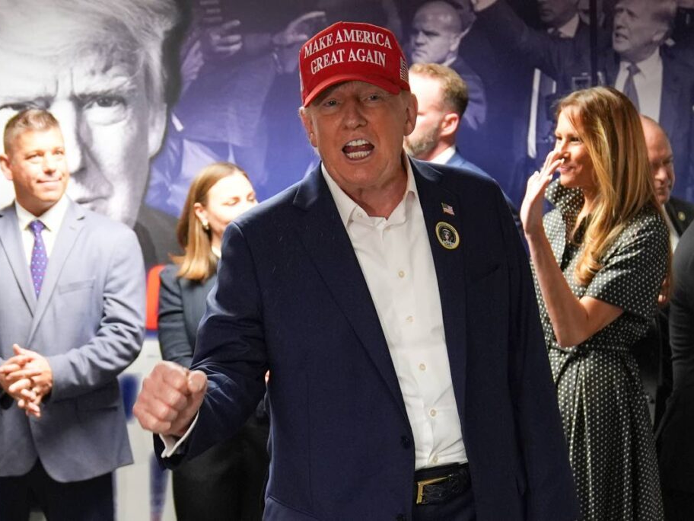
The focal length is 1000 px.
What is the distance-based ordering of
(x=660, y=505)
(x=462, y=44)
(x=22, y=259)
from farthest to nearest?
1. (x=462, y=44)
2. (x=22, y=259)
3. (x=660, y=505)

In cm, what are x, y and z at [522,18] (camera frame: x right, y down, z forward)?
(85, -117, 485)

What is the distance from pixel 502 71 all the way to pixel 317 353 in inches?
121

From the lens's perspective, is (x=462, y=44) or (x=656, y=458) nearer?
(x=656, y=458)

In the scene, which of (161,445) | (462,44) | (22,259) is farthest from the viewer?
(462,44)

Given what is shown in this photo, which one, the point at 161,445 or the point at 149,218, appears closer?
the point at 161,445

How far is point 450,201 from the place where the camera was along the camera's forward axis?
2.31 metres

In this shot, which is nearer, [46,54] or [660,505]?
[660,505]

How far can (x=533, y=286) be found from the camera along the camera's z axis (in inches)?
91.1

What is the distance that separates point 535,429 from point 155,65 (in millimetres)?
3064

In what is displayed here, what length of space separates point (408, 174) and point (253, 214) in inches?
15.0

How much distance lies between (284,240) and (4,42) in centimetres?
292

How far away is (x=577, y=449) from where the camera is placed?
3261 mm

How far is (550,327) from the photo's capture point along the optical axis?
3345 millimetres

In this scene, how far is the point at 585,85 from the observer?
4.86 m

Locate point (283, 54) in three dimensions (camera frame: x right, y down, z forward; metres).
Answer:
(-0.30, -0.97, 4.74)

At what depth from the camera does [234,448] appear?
414 centimetres

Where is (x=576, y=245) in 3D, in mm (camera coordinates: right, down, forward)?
(784, -51, 3422)

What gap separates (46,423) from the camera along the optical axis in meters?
3.95

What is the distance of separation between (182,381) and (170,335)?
8.03ft

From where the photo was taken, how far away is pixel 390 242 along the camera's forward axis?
2253mm

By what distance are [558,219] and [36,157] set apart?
2.14 meters

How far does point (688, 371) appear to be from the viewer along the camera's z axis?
337cm
